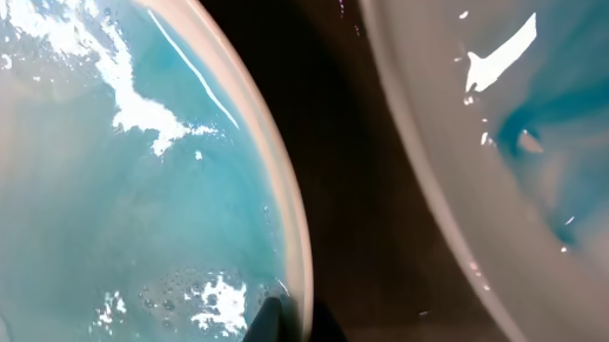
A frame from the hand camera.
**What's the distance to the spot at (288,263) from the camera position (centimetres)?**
The camera is 8.9cm from the spot at (288,263).

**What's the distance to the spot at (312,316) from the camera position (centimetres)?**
The camera is 8.1cm from the spot at (312,316).

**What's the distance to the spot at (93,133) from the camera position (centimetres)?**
The camera is 9.3cm from the spot at (93,133).

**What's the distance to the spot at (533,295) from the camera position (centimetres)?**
The camera is 8.9cm from the spot at (533,295).

